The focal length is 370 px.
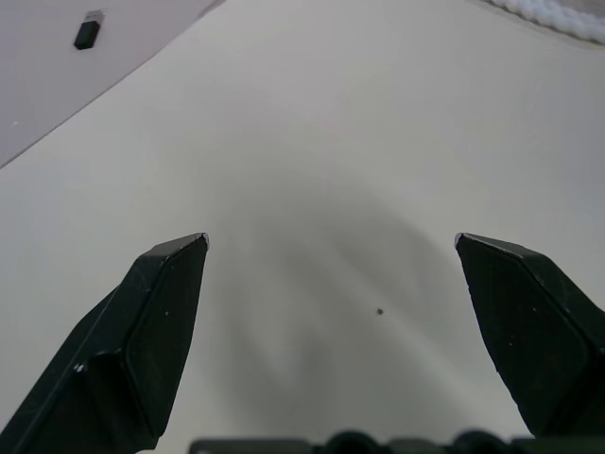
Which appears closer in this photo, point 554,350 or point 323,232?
point 554,350

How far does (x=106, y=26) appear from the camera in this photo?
286 millimetres

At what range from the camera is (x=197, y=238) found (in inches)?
3.77

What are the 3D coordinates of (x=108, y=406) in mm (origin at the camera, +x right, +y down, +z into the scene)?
(-31, 29, 60)

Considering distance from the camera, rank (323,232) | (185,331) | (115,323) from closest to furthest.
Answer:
1. (115,323)
2. (185,331)
3. (323,232)

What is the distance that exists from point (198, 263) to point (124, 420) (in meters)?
0.041

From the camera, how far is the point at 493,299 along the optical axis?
0.279ft

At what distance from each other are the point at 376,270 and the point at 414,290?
0.017 m

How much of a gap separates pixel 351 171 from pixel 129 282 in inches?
4.92

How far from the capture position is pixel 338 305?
15.0 centimetres

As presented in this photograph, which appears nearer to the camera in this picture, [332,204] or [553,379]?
[553,379]

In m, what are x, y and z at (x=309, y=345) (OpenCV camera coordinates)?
(0.003, 0.046, 0.146)

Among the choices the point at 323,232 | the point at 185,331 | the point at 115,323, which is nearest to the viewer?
the point at 115,323

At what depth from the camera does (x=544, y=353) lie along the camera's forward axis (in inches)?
2.65

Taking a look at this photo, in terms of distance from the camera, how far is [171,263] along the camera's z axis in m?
0.076

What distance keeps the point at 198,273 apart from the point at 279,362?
0.065 metres

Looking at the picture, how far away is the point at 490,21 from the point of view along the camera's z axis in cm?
19.7

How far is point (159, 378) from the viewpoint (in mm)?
69

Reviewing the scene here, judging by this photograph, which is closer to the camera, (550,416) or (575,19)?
(550,416)

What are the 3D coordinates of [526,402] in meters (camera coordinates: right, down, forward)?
(0.044, 0.034, 0.073)

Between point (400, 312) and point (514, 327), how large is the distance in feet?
0.216

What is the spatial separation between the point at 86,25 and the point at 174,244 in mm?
298

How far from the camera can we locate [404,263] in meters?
0.149
